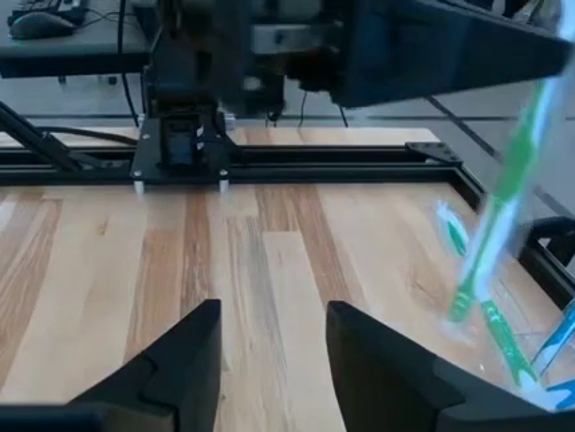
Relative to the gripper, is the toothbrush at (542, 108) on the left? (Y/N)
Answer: N
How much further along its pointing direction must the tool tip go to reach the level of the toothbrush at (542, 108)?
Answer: 3.2 inches
